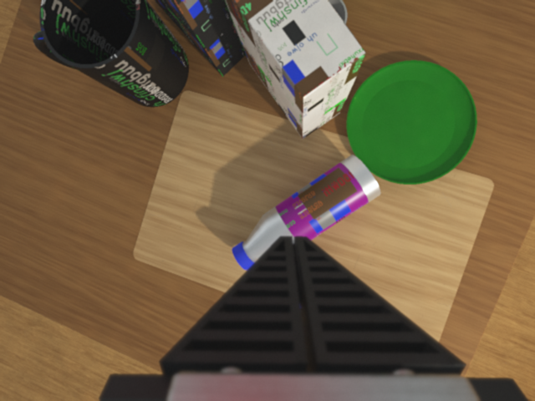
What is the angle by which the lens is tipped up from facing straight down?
7°
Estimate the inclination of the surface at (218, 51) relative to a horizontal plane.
90°
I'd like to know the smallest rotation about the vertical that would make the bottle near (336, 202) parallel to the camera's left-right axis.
34°
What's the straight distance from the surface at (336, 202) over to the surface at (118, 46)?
327mm
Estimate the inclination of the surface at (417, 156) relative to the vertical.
90°
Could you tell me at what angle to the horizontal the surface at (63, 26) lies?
90°
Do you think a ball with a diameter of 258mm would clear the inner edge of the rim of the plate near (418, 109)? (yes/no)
no
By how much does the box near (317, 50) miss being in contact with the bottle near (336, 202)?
49mm
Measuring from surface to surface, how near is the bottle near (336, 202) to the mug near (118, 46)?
186mm
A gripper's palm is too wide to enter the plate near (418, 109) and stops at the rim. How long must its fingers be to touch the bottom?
8mm
